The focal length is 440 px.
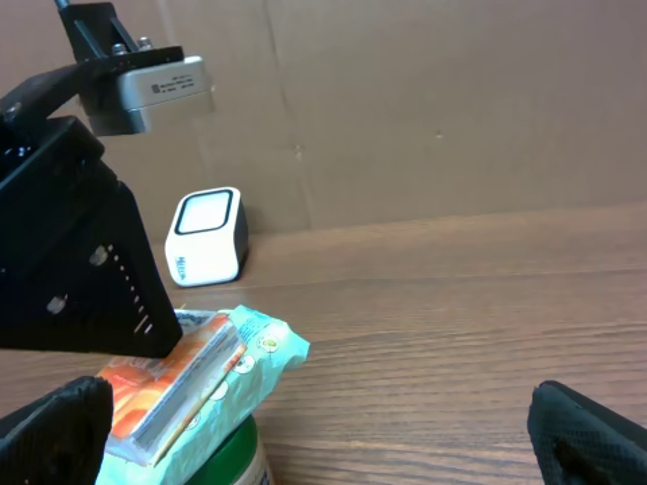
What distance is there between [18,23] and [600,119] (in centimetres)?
78.5

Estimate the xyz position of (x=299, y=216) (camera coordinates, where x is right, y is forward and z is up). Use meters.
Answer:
(-0.035, 0.659, 0.039)

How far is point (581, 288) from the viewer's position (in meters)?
0.416

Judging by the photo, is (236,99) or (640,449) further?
(236,99)

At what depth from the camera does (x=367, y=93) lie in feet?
1.826

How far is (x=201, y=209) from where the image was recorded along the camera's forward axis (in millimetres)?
579

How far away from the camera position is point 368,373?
0.363m

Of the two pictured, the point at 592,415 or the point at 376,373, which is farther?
the point at 376,373

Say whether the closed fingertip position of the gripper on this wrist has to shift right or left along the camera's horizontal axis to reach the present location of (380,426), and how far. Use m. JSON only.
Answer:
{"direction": "right", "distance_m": 0.042}

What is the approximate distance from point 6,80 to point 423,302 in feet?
2.279

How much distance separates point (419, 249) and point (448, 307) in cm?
12.8

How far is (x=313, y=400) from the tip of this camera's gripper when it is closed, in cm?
26.8

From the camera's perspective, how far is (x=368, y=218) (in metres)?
0.638

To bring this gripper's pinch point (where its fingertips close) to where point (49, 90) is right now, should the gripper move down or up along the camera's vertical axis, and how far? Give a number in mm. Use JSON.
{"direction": "up", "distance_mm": 86}

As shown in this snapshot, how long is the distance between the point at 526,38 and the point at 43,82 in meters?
0.506

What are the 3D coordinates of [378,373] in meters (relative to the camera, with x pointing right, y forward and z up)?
(0.045, 0.361, -0.108)

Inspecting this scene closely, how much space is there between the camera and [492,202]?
23.22 inches

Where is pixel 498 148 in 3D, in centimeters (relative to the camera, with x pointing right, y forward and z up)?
(22.3, 55.6, 11.9)

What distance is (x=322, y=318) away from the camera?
44.6 cm

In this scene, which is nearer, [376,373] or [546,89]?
[376,373]

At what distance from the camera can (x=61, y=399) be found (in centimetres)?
7.9

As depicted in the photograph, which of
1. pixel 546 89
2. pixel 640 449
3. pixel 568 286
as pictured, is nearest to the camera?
pixel 640 449

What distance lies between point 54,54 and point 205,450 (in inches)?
25.66

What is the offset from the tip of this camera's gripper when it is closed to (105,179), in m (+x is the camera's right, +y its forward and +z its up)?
(-0.075, 0.055, 0.056)

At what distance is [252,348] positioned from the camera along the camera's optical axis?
235mm

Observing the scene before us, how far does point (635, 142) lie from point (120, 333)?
0.595m

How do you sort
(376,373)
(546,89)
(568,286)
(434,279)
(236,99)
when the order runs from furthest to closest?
(236,99)
(546,89)
(434,279)
(568,286)
(376,373)
